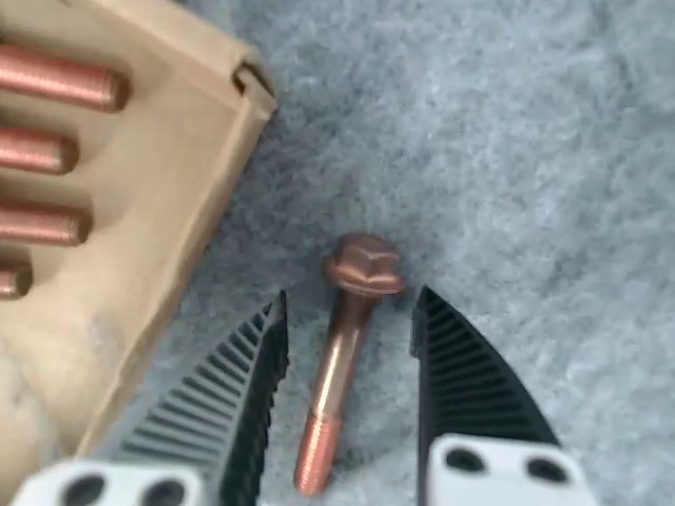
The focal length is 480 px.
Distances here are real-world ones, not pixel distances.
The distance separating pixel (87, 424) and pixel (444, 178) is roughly 11.7 cm.
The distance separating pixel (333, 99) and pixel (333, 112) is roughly 0.3 cm.
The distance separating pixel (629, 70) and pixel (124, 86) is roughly 11.7 cm.
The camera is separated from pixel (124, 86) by 11.1 cm.
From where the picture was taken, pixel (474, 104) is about 11.4 cm away.
